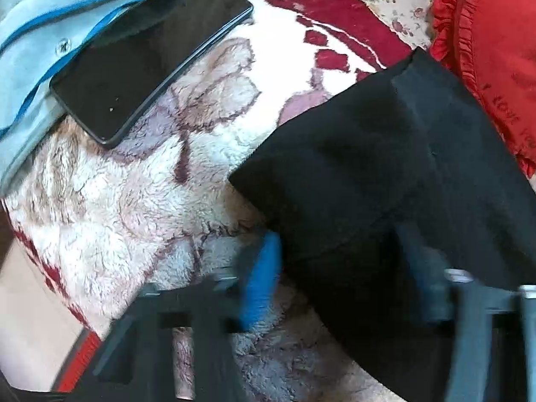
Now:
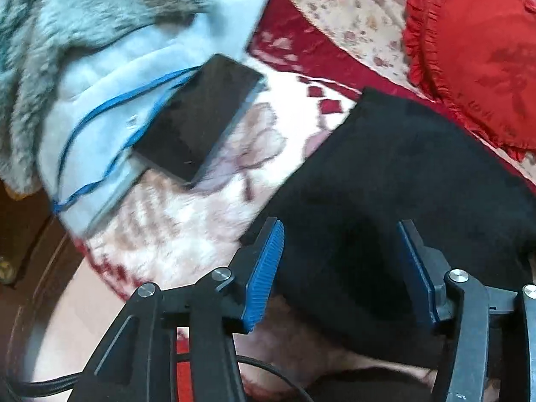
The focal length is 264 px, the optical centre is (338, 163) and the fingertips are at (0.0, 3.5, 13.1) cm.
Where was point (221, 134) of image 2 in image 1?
[168, 74]
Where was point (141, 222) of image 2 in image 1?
[47, 189]
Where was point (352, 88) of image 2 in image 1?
[364, 44]
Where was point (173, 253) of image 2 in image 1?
[76, 243]
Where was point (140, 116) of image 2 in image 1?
[73, 40]
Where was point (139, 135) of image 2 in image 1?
[63, 67]
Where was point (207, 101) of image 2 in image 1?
[165, 26]
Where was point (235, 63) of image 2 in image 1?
out of view
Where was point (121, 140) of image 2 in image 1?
[43, 72]
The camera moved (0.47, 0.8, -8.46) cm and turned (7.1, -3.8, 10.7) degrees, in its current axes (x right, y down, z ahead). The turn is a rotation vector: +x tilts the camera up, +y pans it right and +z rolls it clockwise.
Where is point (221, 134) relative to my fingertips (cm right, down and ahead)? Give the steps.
Match in image 1: (168, 74)
Lens distortion: too large to triangulate
Depth ~ 23.0 cm
Right of the camera ~ -11.1 cm
Down from the camera ~ -2.7 cm
Offset = (right, down, depth) - fingertips = (-11.1, -2.7, 23.0) - (0.0, 3.5, 13.1) = (-11.1, -6.2, 9.9) cm
Between the fingers? no
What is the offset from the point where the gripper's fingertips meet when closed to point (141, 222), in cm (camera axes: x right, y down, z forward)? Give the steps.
Match in image 1: (47, 189)
Lens distortion: too large to triangulate
Depth ~ 17.3 cm
Right of the camera ~ -16.7 cm
Down from the camera ~ 5.0 cm
Offset = (right, down, depth) - fingertips = (-16.7, 5.0, 17.3) - (0.0, 3.5, 13.1) = (-16.7, 1.5, 4.2) cm
Between the fingers? no
